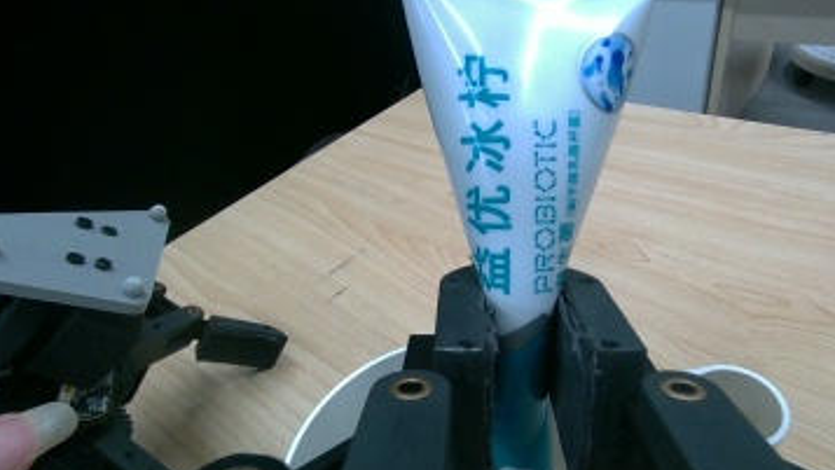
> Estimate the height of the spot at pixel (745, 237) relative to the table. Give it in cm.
0.0
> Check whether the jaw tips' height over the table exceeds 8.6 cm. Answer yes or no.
yes
